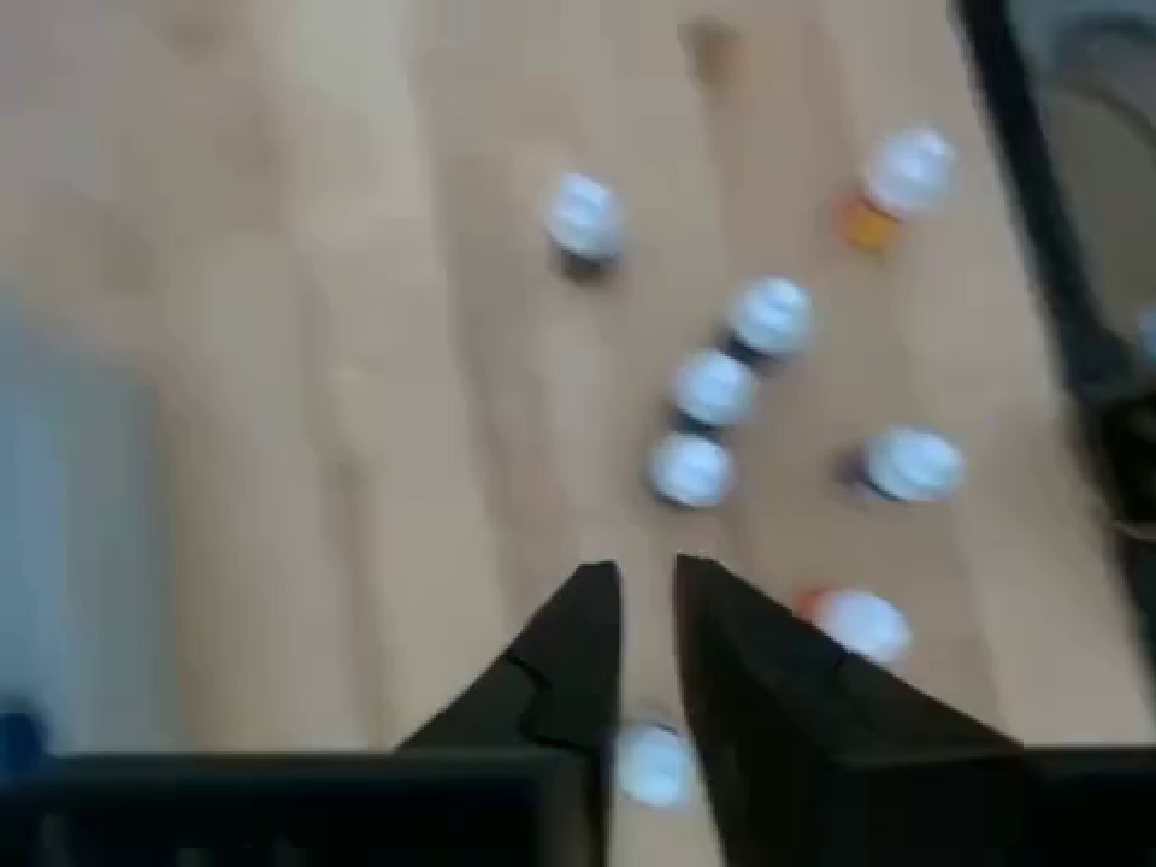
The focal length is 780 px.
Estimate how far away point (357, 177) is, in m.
0.24
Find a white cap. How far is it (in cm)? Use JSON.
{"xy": [692, 461], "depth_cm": 18.8}
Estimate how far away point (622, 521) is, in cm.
22.7
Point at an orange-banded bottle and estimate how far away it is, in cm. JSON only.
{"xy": [906, 181], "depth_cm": 20.9}
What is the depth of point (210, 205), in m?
0.24
